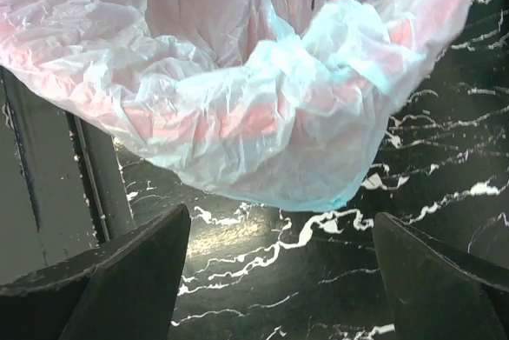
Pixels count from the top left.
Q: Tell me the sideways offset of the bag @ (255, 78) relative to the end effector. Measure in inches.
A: 0.3 in left
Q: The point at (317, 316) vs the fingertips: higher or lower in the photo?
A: lower
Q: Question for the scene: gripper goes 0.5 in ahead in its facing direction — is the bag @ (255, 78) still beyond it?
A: yes
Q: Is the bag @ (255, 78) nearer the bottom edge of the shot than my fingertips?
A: no
